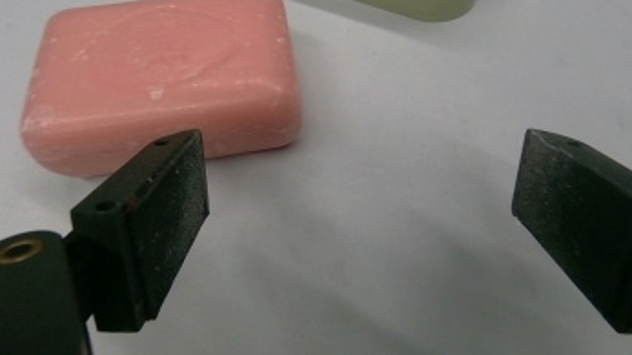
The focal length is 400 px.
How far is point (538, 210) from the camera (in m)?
0.087
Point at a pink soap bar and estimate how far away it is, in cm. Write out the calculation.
Position in the image: (157, 68)
Edge pixels: (26, 100), (291, 62)
Size in the image = sqrt((291 - 26)^2 + (100 - 62)^2) = 268 px
Actual size: about 7.3 cm
Distance from the camera = focal length * actual size / size in the image = 400 * 7.3 / 268 = 10.9 cm
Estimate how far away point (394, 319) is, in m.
0.105
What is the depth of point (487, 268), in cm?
11.2
